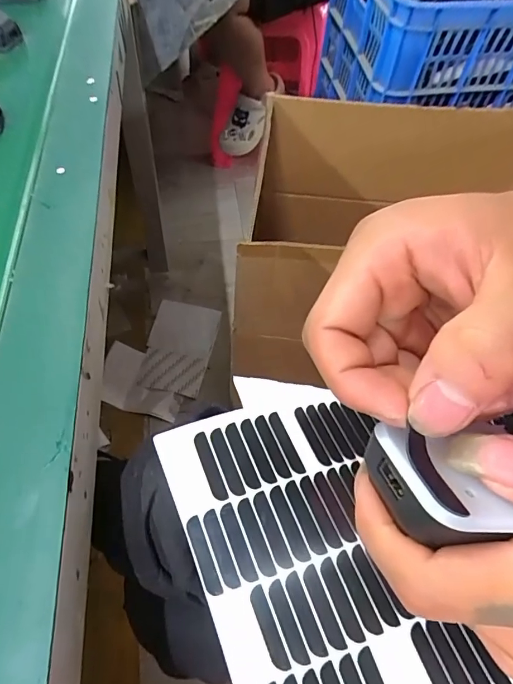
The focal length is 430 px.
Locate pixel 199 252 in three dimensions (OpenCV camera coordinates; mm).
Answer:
(-191, -285, 1400)

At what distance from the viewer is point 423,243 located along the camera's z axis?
14.6 cm

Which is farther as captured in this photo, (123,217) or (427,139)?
(123,217)

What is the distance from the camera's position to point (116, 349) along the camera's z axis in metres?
1.065

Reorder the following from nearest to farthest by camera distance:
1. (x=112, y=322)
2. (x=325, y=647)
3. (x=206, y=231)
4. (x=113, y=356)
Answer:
(x=325, y=647)
(x=113, y=356)
(x=112, y=322)
(x=206, y=231)

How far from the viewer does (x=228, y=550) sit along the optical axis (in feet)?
0.675

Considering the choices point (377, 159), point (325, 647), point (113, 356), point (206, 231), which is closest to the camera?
point (325, 647)

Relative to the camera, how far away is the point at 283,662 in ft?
0.620

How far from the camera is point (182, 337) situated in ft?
3.736

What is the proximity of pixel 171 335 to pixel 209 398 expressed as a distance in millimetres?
198

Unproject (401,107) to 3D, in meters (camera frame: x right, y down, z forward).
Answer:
(0.225, -0.368, 0.738)

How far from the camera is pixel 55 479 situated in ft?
0.663

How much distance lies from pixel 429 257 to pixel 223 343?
1.106 metres

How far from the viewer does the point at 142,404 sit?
1.021 m

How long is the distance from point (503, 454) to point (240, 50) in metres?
1.300

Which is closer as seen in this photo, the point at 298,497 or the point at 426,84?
the point at 298,497

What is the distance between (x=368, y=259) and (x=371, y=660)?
176 millimetres

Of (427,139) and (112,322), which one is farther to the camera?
(112,322)

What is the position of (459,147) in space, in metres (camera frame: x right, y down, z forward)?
(0.335, -0.322, 0.788)

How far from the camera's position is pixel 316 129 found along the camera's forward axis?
77.1cm

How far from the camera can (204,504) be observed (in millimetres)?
212

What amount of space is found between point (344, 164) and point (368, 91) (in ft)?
0.370

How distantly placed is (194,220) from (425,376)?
1.375m
